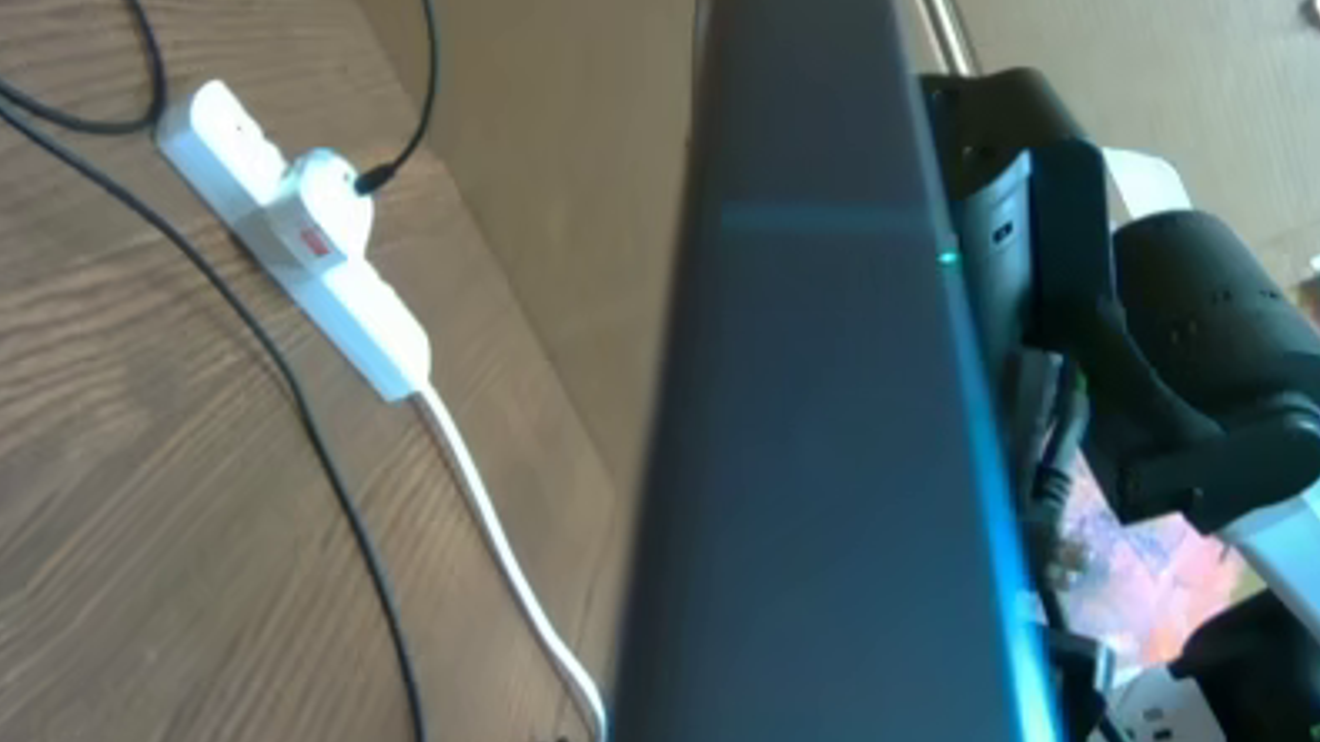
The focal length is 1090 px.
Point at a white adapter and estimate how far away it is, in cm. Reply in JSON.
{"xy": [295, 208], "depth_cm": 56.7}
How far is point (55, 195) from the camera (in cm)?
45.5
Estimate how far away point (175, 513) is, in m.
0.449
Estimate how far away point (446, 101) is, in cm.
94.5
